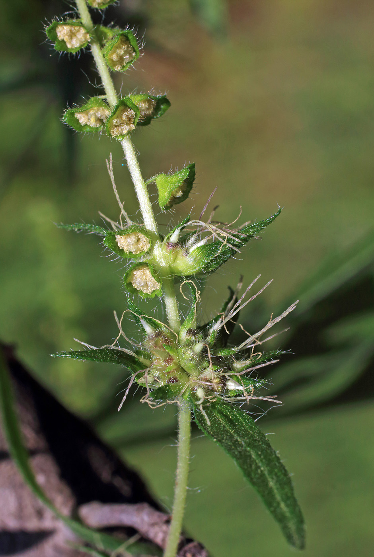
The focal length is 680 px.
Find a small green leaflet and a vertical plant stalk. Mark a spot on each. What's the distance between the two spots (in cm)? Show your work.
Small green leaflet: pixel (255, 463), depth ≈ 5.6 cm
Vertical plant stalk: pixel (169, 288), depth ≈ 6.2 cm
Difference across the image ≈ 1.6 cm
Depth difference = 6.2 - 5.6 = 0.6 cm
Total distance = sqrt(difference across the image^2 + depth difference^2) = sqrt(1.6^2 + 0.6^2) = 1.7 cm
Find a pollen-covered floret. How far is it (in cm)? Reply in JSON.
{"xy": [121, 53], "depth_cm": 5.8}
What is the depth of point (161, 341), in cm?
6.3
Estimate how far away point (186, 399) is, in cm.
6.2
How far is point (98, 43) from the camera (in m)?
0.060
